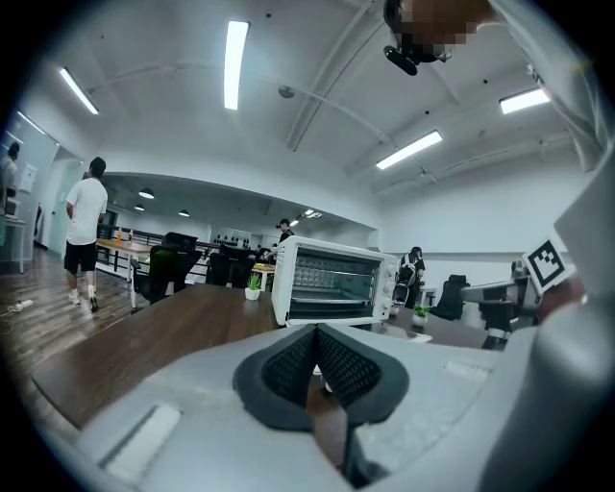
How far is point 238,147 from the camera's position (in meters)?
2.391

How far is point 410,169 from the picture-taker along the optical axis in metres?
2.531

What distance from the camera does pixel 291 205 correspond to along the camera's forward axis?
120.98 inches

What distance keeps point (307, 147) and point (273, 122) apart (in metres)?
0.870

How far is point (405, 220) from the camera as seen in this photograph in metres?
3.041

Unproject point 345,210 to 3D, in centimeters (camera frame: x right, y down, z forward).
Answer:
(84.1, -91.6, 336.5)

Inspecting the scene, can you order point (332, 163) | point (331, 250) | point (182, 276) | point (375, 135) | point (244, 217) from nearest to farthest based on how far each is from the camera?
point (331, 250) < point (182, 276) < point (375, 135) < point (332, 163) < point (244, 217)

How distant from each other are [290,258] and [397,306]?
0.578 metres

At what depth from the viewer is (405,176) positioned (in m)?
2.708

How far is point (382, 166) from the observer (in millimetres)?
2151

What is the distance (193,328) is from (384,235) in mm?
4022

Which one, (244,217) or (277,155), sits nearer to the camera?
(277,155)

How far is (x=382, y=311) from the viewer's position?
1.578ft

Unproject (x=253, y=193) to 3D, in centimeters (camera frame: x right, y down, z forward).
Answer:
(-115.0, -111.2, 268.5)

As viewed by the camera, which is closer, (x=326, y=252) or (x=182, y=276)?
(x=326, y=252)

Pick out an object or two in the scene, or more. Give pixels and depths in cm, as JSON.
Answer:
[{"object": "oven", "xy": [332, 280], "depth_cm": 69.5}]

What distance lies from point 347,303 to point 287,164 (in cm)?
313.0

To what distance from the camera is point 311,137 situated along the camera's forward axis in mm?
2450
